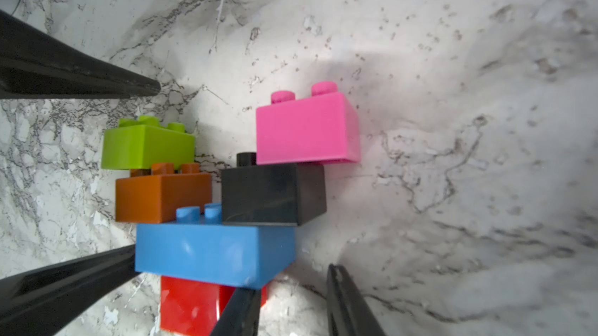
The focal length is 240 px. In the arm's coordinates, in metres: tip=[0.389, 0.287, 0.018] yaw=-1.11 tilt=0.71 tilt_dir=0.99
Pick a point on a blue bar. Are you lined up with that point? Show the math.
Blue bar: pixel (212, 253)
Going straight down, the gripper lands at: (299, 274)
Error right in the picture ≈ -0.020 m
Error up in the picture ≈ 0.013 m
Picture right, in the arm's axes = (cos(yaw), sin(yaw)) = (cos(-1.11), sin(-1.11)) = (0.445, -0.896)
Picture up, in the arm's axes = (-sin(yaw), cos(yaw)) = (0.896, 0.445)
Move = error right × picture right + error up × picture up = -0.020 × (0.445, -0.896) + 0.013 × (0.896, 0.445) = (0.003, 0.024) m
Target = tip + move = (0.389, 0.287) + (0.003, 0.024) = (0.392, 0.311) m
Length of the move = √(0.003² + 0.024²) = 0.024 m
Lined up (within 0.02 m)? 0.024 ≥ 0.02, so no
